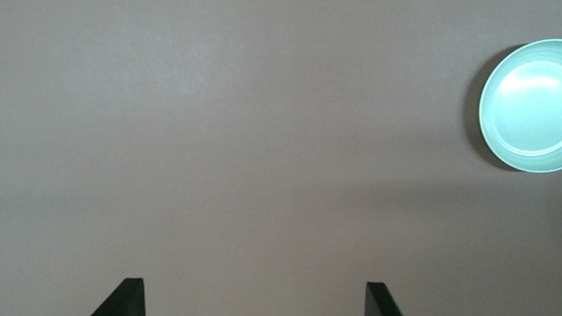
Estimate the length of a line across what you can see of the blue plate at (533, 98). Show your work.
Actual span ≈ 19.4 cm
Edges: (532, 43), (532, 172)
Span in the image = 172 - 43 = 129 px
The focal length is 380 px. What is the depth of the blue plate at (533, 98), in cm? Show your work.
Distance = focal length × actual span / span in the image = 380 × 19.4 / 129 = 57.1 cm
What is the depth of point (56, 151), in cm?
62.2
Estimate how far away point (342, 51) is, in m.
0.58
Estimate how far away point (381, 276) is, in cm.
63.9
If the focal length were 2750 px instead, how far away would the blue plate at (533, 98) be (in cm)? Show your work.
Distance = focal length × actual span / span in the image = 2750 × 19.4 / 129 = 413.6 cm
